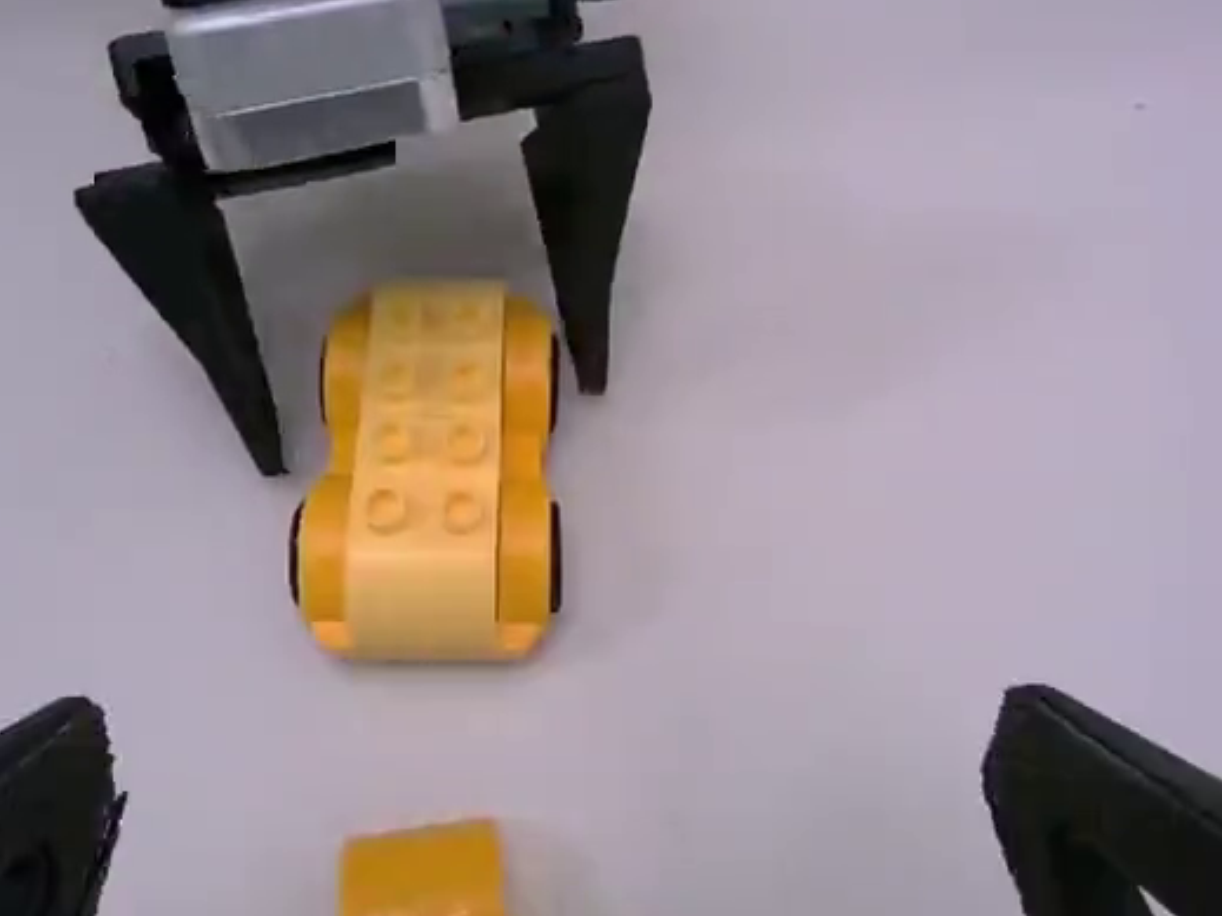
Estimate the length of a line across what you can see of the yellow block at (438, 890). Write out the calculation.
Actual size ≈ 3.2 cm
Edge pixels: (340, 890), (505, 890)
Size in the image = 505 - 340 = 165 px
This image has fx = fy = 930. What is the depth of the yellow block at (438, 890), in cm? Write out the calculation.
Distance from the camera = focal length · actual size / size in the image = 930 · 3.2 / 165 = 18.0 cm
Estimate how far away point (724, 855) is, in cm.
20.3
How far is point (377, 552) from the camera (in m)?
0.194
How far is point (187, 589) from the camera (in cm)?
22.7
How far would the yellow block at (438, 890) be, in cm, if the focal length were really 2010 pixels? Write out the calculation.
Distance from the camera = focal length · actual size / size in the image = 2010 · 3.2 / 165 = 39.0 cm
